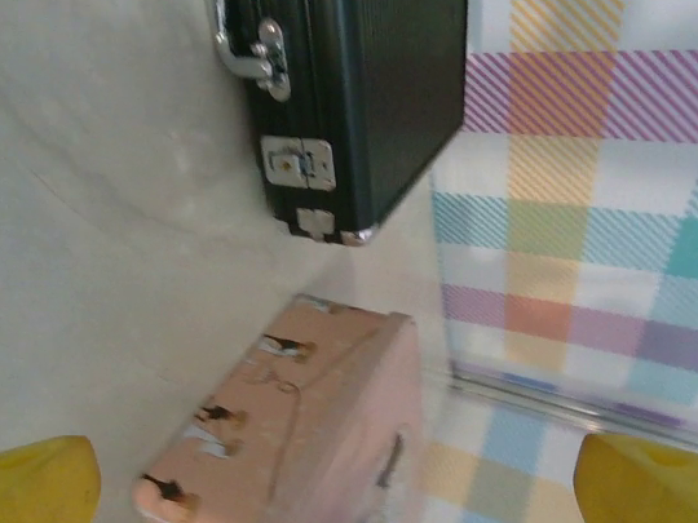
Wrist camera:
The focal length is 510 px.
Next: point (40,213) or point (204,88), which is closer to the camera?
Point (40,213).
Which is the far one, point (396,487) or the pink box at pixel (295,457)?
Point (396,487).
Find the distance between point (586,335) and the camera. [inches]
28.4 inches.
